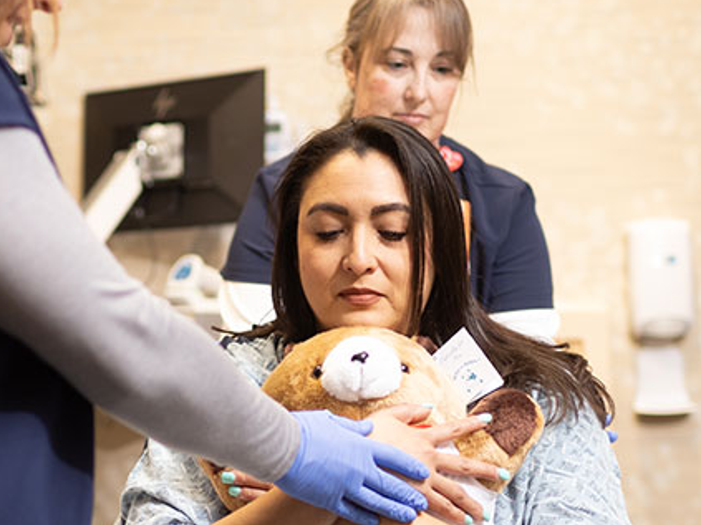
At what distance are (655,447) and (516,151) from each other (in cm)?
97

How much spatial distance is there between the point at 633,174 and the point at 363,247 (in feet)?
8.68

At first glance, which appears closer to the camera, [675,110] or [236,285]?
[236,285]

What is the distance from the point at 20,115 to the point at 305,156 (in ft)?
2.52

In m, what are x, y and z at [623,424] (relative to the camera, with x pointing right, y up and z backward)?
(0.80, -0.48, -3.96)

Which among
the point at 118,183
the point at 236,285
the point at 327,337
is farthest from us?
the point at 118,183

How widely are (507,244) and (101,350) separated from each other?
1526 millimetres

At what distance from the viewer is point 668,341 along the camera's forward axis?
3.95 metres

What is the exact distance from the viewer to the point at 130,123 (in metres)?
3.75

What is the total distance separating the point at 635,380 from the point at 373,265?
8.60 feet

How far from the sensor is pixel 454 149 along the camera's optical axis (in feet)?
8.12

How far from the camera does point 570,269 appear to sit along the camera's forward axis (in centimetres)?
397

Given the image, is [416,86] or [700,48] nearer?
[416,86]

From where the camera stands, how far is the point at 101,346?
0.86 meters

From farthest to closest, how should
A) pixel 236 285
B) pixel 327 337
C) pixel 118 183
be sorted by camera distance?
pixel 118 183
pixel 236 285
pixel 327 337

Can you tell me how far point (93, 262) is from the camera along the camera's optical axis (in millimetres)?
860

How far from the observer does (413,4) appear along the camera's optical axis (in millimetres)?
2330

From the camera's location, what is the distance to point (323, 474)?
1.15 meters

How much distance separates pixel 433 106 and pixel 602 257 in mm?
1772

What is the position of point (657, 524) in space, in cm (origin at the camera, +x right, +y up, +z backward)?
(90, -77, -398)

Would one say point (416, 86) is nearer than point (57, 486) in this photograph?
No

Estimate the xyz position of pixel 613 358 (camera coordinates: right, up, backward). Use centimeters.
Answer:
(78, -28, -398)

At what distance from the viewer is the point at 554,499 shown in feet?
4.66
